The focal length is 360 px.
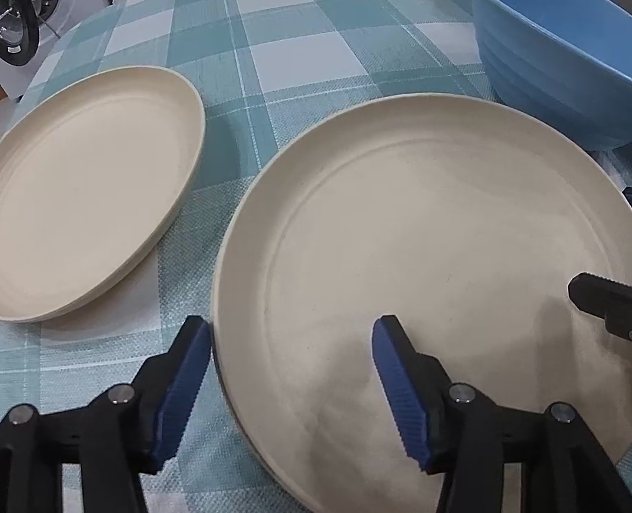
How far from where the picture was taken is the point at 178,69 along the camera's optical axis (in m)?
0.253

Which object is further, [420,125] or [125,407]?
[420,125]

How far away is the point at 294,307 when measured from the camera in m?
0.145

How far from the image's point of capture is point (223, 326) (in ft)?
0.405

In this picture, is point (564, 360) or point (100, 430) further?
point (564, 360)

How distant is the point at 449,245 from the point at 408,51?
0.595ft

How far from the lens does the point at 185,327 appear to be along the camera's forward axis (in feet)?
0.356

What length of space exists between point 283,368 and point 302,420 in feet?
0.070

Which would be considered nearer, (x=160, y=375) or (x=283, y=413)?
(x=160, y=375)

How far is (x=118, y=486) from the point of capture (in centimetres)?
4.8

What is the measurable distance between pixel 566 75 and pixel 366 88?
5.32 inches

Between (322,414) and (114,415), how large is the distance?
79 mm

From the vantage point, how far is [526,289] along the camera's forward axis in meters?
0.146

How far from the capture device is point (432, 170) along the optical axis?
17.2 centimetres

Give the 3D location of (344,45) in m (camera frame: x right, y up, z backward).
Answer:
(0.025, 0.169, -0.254)

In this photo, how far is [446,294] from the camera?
0.487 feet

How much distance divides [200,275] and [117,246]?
0.053 meters

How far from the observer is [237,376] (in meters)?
0.118

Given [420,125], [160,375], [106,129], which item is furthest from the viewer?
[106,129]

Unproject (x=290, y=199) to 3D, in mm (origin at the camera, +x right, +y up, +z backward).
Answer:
(-11, 26, -161)

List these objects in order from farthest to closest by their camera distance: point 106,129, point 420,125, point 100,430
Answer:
point 106,129 → point 420,125 → point 100,430

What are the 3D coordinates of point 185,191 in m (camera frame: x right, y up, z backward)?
(-0.061, 0.030, -0.160)

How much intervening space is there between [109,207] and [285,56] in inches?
6.82
